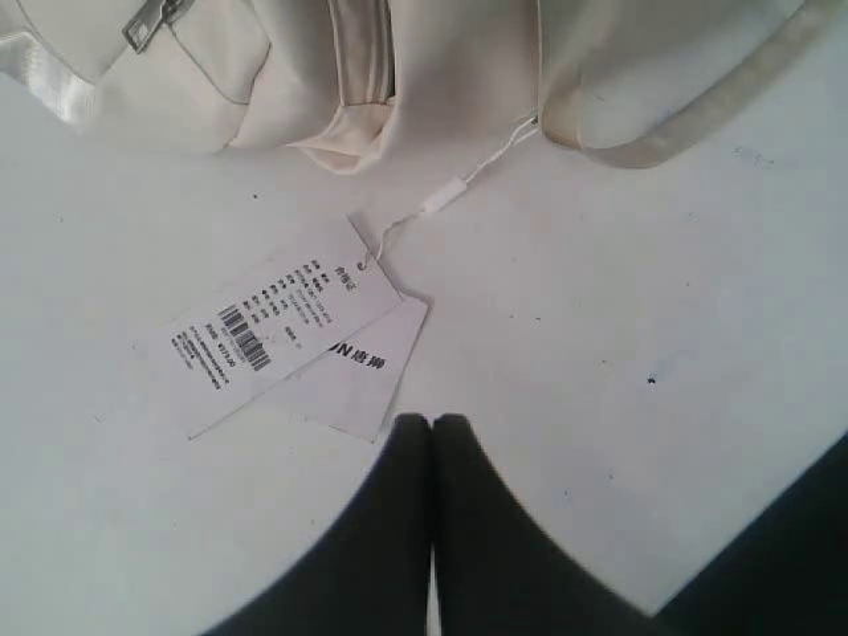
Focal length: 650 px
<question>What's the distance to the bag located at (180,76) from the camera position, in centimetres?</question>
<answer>24.0 centimetres</answer>
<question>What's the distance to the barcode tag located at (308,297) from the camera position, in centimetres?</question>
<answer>29.1 centimetres</answer>
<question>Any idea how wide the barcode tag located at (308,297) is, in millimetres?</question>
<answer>47 millimetres</answer>
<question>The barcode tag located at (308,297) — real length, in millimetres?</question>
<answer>100 millimetres</answer>
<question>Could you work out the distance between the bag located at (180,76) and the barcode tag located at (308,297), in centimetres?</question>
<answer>10.3 centimetres</answer>
